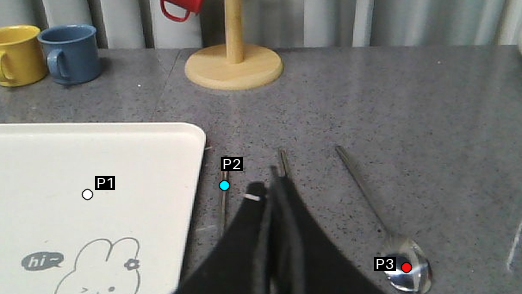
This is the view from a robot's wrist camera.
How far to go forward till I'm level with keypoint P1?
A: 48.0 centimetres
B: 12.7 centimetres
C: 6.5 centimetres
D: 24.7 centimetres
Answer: D
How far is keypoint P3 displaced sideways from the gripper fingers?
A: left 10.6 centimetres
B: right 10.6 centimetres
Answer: B
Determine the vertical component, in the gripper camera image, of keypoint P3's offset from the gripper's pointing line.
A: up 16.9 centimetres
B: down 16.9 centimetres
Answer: B
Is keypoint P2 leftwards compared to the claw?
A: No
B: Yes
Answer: B
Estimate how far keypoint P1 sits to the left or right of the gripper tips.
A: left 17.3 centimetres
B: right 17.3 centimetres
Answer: A
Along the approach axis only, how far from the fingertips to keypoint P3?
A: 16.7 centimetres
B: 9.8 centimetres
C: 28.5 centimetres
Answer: A
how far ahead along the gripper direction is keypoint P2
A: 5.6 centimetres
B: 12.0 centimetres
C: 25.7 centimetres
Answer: C
